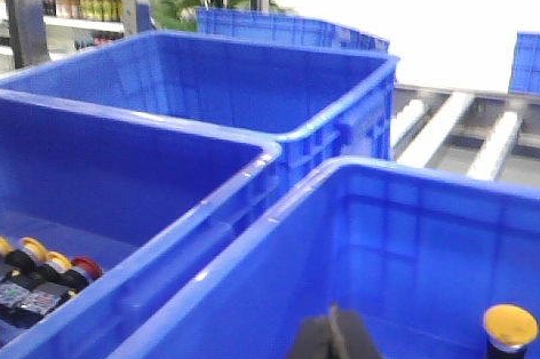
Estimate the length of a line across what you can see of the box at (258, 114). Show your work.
True size ≈ 46.0 cm
Endpoints: (28, 92), (388, 127)
Apparent size = sqrt((388 - 28)^2 + (127 - 92)^2) = 362 px
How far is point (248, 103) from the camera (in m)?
0.877
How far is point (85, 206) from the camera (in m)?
0.644
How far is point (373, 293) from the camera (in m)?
0.518
